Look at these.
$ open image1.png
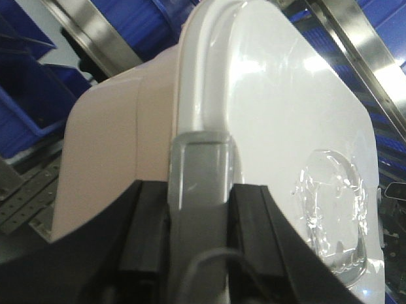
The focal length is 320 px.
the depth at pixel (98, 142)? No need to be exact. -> 0.17m
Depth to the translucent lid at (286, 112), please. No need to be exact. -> 0.18m
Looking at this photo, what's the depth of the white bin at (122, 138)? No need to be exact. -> 0.16m
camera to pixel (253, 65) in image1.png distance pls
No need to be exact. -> 0.14m
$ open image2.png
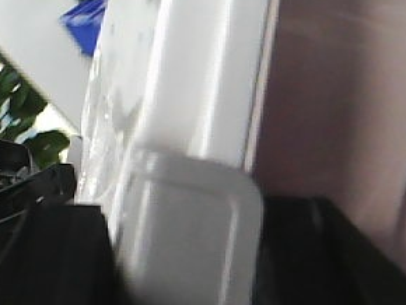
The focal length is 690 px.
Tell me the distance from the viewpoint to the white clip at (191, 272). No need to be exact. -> 0.09m
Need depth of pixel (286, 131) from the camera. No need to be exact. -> 0.12m
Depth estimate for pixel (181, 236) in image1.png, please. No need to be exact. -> 0.10m
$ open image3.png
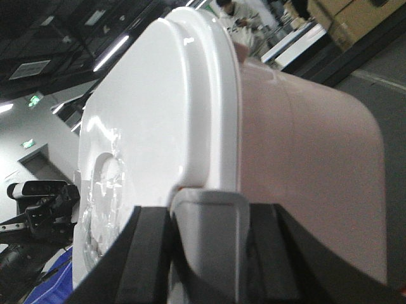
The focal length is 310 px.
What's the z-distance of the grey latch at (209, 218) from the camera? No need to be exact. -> 0.10m
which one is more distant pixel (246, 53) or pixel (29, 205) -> pixel (29, 205)
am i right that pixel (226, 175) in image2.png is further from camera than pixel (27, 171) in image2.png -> no
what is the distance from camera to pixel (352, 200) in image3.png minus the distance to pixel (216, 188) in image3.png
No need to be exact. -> 0.08m
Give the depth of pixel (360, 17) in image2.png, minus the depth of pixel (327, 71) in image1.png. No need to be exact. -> -0.11m
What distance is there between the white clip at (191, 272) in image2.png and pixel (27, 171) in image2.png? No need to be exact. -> 0.33m
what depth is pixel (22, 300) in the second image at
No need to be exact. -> 0.09m
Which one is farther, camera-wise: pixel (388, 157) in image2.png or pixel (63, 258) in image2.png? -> pixel (388, 157) in image2.png
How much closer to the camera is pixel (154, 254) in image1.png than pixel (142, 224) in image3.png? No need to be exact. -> 0.02m
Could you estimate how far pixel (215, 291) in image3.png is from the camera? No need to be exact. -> 0.09m
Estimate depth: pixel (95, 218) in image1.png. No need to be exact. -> 0.08m
